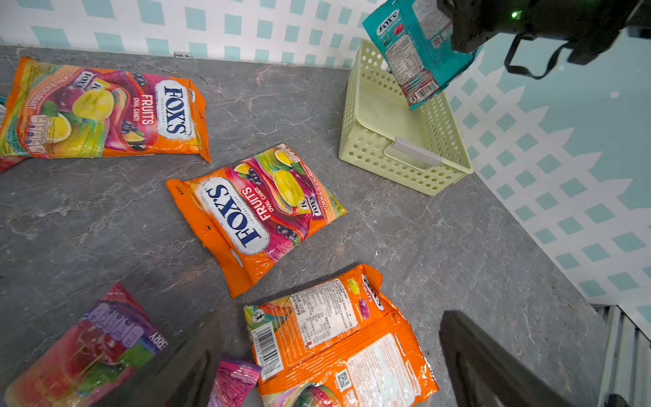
<question>Please find the distance between the label-up orange bag seen at 337,352 and the gripper's fingertips.</question>
<answer>around 14.1 cm</answer>
<question>What is the Euclidean distance from the gripper fingertips to the pale yellow-green basket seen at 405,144?</question>
<answer>around 27.7 cm</answer>
<question>For the next grasp on the label-up teal bag seen at 408,27, shift left or shift right?</question>
<answer>right</answer>
<question>Looking through the gripper camera, what's the vertical distance between the gripper's aim line and the label-up teal bag seen at 408,27?</question>
<answer>up by 14.9 cm</answer>
